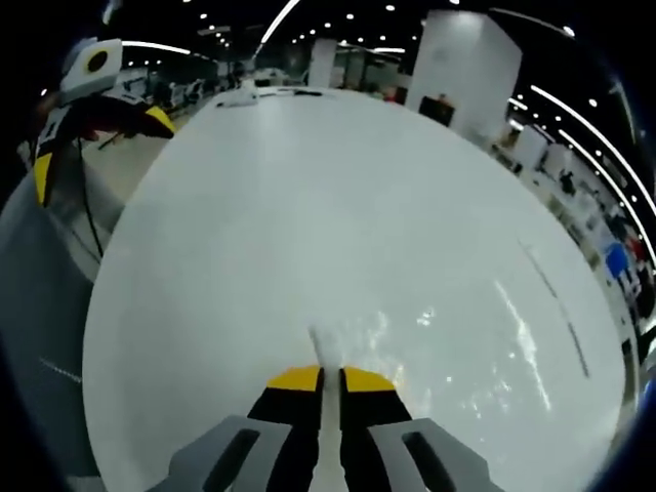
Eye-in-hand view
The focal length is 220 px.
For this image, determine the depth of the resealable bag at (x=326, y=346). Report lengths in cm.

13.5

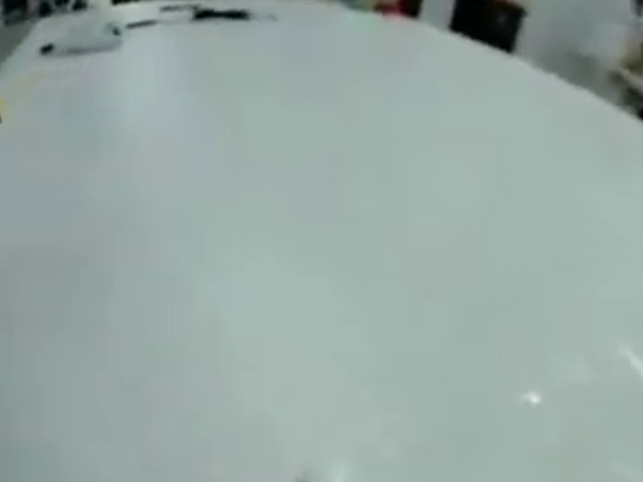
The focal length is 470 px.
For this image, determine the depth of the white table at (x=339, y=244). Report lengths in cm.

28.8

